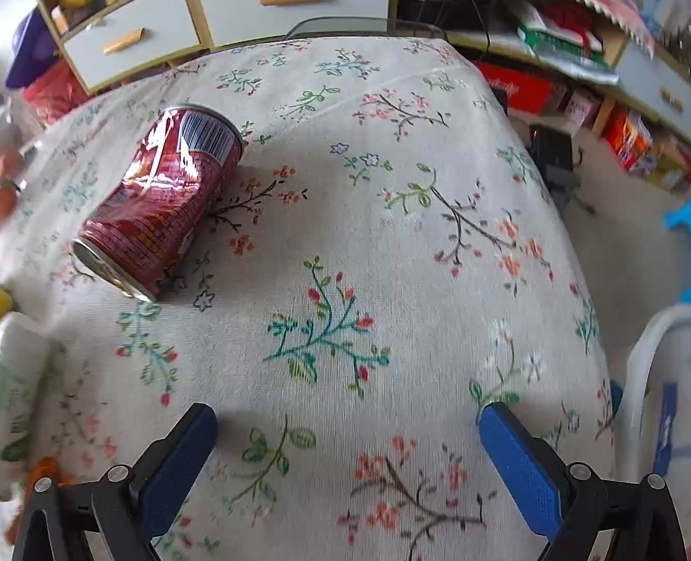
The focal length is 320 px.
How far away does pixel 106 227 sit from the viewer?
9.4cm

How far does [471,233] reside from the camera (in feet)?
0.436

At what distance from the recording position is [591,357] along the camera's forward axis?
0.108 metres

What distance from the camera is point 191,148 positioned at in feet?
0.371

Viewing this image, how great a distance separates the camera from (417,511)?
87 mm

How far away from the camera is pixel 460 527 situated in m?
0.083

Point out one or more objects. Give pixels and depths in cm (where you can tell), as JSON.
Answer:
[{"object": "orange wrapper", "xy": [43, 471]}, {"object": "crushed red can", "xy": [162, 201], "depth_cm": 10.8}]

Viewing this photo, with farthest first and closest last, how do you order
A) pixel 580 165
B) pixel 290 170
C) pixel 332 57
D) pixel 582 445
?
pixel 580 165, pixel 332 57, pixel 290 170, pixel 582 445

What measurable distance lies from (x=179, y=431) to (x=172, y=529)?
5.5cm

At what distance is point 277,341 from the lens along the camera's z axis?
0.116 meters

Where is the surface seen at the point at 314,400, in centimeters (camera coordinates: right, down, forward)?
(-1.1, 4.2, 10.7)

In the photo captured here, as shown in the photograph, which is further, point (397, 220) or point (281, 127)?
point (281, 127)

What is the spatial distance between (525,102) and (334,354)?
880 millimetres

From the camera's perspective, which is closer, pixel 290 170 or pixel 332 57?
pixel 290 170

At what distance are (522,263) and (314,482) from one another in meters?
0.124

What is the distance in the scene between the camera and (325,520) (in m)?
0.087

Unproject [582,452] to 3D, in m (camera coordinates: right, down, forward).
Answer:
(0.100, 0.069, 0.090)

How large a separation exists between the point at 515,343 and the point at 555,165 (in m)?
0.506
